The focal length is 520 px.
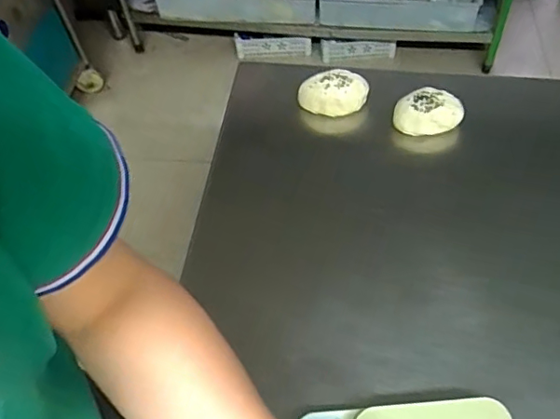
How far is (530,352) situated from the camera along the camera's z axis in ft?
1.62

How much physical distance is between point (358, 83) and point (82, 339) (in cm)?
47.7

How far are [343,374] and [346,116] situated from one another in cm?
35.1

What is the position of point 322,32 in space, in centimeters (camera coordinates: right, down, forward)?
(16.8, -66.7, 196.4)

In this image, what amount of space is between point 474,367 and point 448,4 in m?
1.69

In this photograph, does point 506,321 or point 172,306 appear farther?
point 506,321

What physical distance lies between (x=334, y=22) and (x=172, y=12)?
2.015 ft

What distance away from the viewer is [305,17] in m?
1.95

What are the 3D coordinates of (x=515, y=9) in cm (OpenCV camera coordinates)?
(107.0, -90.7, 224.6)

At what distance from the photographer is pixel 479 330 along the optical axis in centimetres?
51.3

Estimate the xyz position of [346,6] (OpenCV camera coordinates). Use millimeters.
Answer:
(243, -729, 1861)

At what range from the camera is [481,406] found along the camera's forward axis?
1.401 ft

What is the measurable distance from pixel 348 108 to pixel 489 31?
4.769 ft

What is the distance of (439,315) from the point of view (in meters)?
0.53

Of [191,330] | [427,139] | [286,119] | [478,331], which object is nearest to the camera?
[191,330]

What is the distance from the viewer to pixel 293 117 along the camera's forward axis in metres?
0.74

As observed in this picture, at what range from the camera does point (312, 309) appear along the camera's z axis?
1.835ft

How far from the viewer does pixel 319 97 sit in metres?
0.69

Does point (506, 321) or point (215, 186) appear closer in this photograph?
point (506, 321)

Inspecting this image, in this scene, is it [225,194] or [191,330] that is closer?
[191,330]

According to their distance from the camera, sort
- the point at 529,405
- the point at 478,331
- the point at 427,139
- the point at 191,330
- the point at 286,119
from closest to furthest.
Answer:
the point at 191,330
the point at 529,405
the point at 478,331
the point at 427,139
the point at 286,119

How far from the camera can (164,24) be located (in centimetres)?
209.9

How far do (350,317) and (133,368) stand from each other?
263 mm
